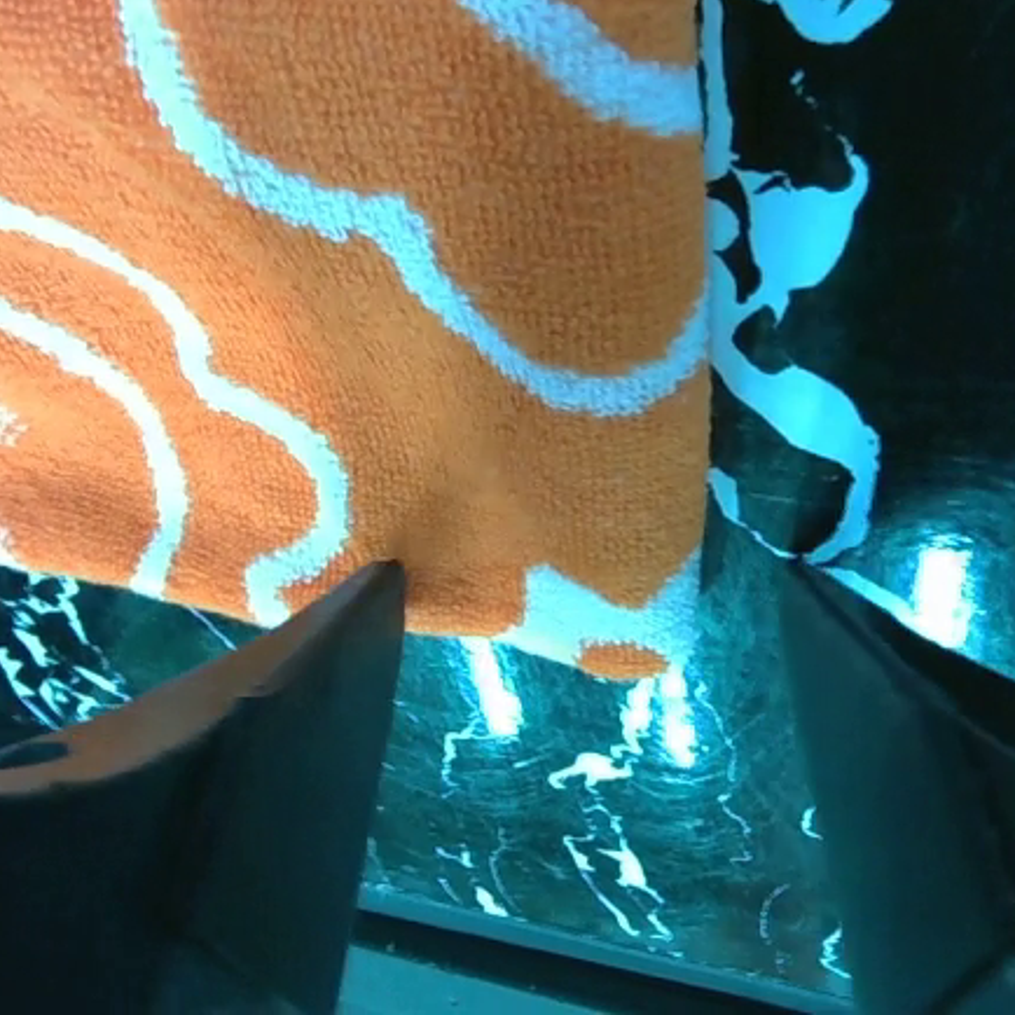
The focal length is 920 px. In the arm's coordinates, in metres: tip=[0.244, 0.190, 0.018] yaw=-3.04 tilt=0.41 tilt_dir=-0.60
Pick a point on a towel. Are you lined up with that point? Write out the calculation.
Towel: at (272, 213)
Going straight down, the gripper lands at: (590, 582)
Offset right in the image ≈ -0.032 m
Offset up in the image ≈ 0.065 m
Image right, in the arm's axes = (cos(yaw), sin(yaw)) = (cos(-3.04), sin(-3.04)) = (-0.995, -0.101)
Image up, in the arm's axes = (-sin(yaw), cos(yaw)) = (0.101, -0.995)
Move = offset right · image right + offset up · image up = -0.032 · (-0.995, -0.101) + 0.065 · (0.101, -0.995) = (0.038, -0.061) m
Target = tip + move = (0.244, 0.190) + (0.038, -0.061) = (0.282, 0.129) m
Distance to move = √(0.038² + (-0.061)²) = 0.072 m
Lined up (within 0.02 m)? 0.072 ≥ 0.02, so no
